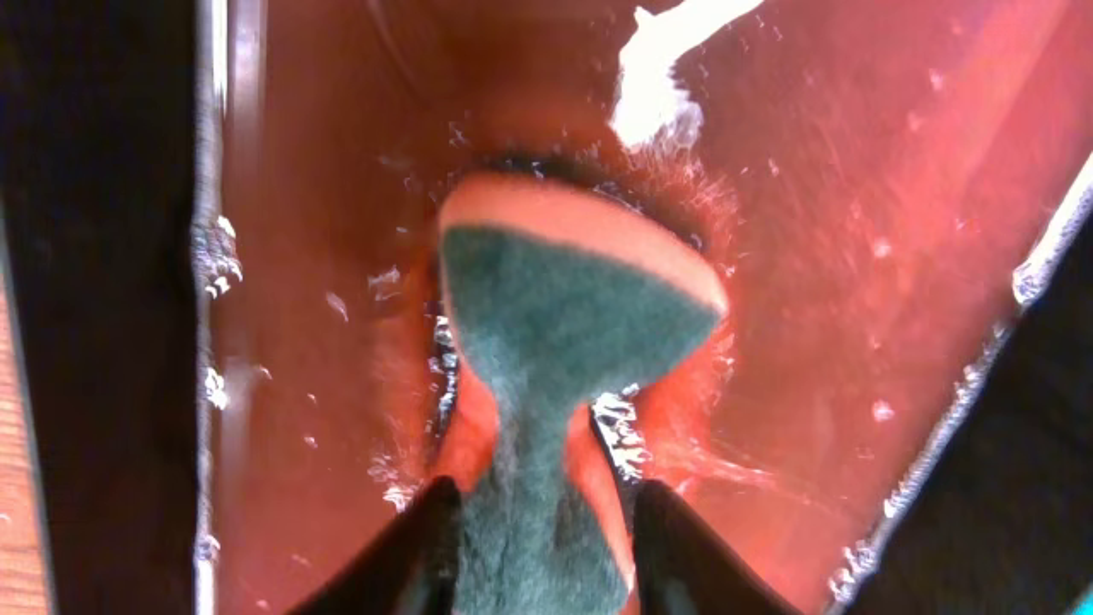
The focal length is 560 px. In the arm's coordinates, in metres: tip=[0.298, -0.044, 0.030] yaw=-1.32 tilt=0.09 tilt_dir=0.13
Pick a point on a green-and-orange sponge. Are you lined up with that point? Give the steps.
Green-and-orange sponge: pixel (572, 308)
Spot straight below the gripper: (543, 500)
Gap right in the picture ≈ 0.005 m
Gap up in the picture ≈ 0.034 m
Picture right, in the arm's axes = (cos(yaw), sin(yaw)) = (cos(-1.32), sin(-1.32)) = (0.248, -0.969)
Picture up, in the arm's axes = (-sin(yaw), cos(yaw)) = (0.969, 0.248)
Move = gap right * picture right + gap up * picture up = 0.005 * (0.248, -0.969) + 0.034 * (0.969, 0.248) = (0.034, 0.004) m
Target = tip + move = (0.298, -0.044) + (0.034, 0.004) = (0.332, -0.040) m
Distance to move = sqrt(0.034^2 + 0.004^2) = 0.034 m
Lined up (within 0.02 m)? 0.034 >= 0.02, so no
